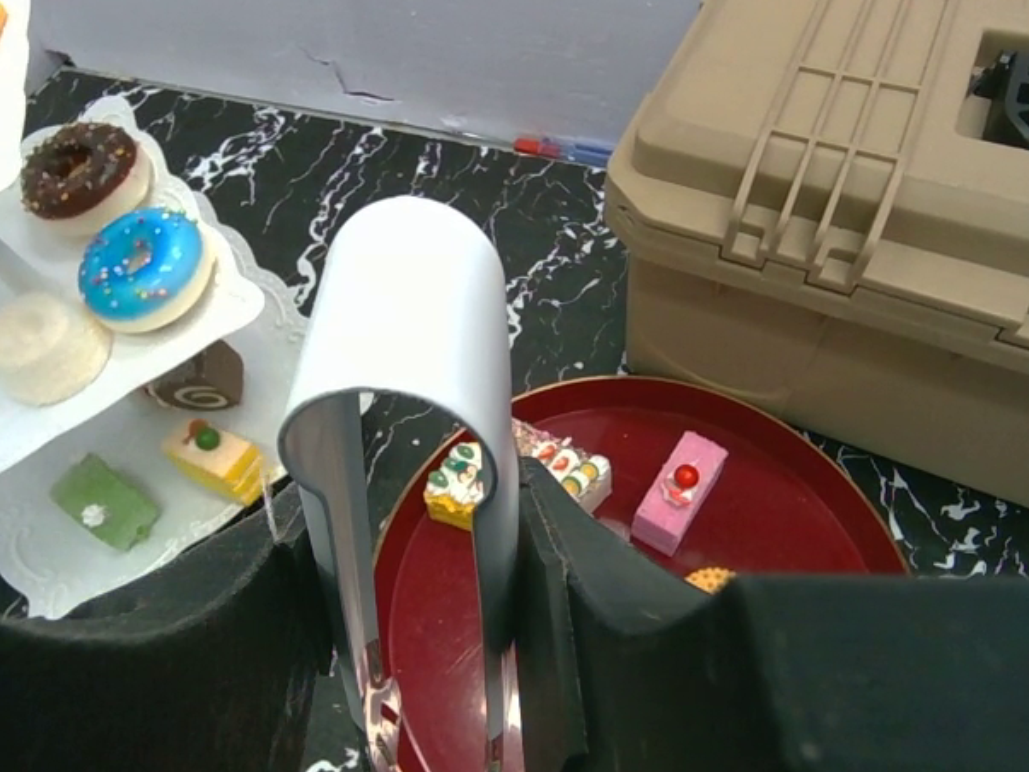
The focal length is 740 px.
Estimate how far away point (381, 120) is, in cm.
70.0
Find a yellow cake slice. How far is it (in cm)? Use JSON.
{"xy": [215, 458], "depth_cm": 45.8}
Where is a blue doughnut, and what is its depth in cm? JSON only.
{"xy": [145, 250], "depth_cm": 35.6}
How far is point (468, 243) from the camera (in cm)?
7.4
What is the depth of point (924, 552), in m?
0.431
